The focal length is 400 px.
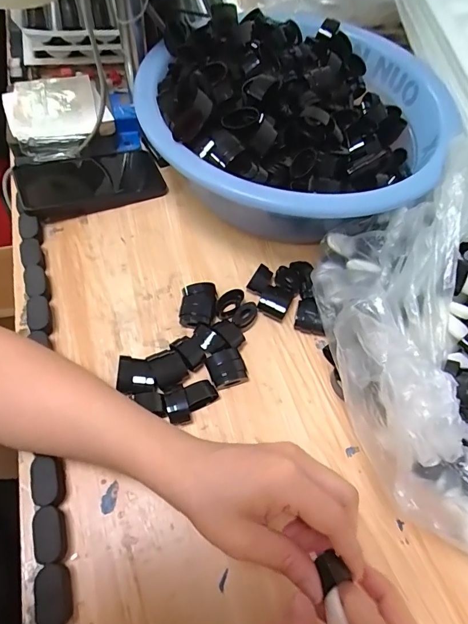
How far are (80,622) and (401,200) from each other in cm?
41.9

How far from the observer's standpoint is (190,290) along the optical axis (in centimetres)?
40.0

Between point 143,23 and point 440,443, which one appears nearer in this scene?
point 440,443

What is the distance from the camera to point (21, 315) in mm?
391

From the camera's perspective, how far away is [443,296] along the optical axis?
0.289 m

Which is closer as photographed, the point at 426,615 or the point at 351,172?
the point at 426,615

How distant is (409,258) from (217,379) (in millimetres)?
189

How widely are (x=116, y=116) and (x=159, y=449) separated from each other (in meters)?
0.462

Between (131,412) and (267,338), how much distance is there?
0.165 m

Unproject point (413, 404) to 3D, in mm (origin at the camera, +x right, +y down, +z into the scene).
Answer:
(117, 60, 256)

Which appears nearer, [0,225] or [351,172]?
[351,172]

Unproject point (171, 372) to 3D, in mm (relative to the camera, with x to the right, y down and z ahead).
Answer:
(-56, 55, 359)

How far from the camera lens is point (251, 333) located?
1.297ft

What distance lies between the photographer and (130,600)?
0.280 meters

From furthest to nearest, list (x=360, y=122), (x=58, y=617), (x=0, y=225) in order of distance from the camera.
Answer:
1. (x=0, y=225)
2. (x=360, y=122)
3. (x=58, y=617)

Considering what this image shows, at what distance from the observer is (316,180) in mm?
372

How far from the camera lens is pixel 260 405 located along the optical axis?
1.191 feet

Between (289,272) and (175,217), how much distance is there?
6.24 inches

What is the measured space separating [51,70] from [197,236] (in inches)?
15.57

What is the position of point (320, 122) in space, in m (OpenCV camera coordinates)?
(0.089, -0.196, 0.411)

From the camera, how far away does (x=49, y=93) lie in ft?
1.692

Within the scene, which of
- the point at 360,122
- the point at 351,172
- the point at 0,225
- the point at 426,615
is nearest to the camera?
the point at 426,615

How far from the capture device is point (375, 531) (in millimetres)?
313
